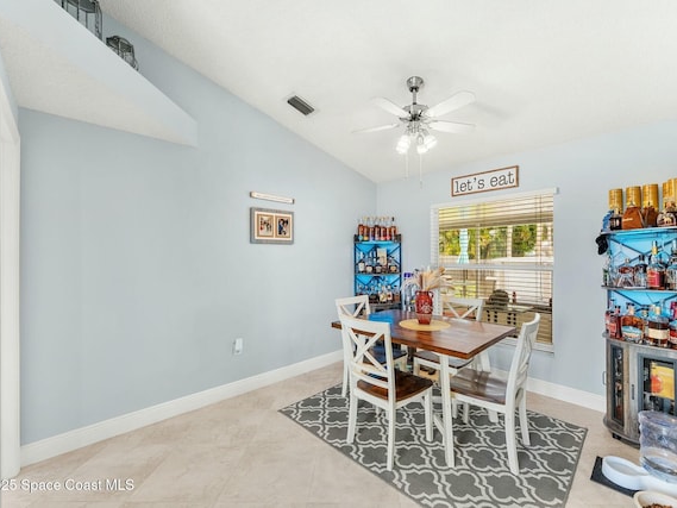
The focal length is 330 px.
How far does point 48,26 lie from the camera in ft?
5.30

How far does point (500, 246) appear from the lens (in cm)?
349

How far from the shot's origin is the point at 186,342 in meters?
2.97

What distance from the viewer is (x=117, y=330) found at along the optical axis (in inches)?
103

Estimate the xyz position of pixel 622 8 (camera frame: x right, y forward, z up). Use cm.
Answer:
(152, 169, 131)

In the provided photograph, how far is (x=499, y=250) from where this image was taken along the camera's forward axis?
3.50 meters

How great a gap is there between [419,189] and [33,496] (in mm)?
4179

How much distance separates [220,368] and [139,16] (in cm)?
292

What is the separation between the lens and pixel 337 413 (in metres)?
2.84

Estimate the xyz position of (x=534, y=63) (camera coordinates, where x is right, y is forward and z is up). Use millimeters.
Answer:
(1322, 2150, 1279)

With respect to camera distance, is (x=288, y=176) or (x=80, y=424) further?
(x=288, y=176)

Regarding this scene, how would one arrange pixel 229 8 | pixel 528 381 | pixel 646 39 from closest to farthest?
pixel 646 39
pixel 229 8
pixel 528 381

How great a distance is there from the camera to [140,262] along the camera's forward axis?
2.72m

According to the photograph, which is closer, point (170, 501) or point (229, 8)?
point (170, 501)

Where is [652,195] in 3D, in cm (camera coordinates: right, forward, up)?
(232, 232, 43)

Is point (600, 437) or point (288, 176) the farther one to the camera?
point (288, 176)

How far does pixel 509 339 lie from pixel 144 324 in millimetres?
3448

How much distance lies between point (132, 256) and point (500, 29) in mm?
3034

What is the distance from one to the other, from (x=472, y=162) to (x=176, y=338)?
11.3ft

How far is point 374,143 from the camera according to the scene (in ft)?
12.0

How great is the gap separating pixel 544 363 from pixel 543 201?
5.17 feet

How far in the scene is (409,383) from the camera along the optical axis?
2.35m

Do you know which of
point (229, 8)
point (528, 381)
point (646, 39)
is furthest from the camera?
point (528, 381)
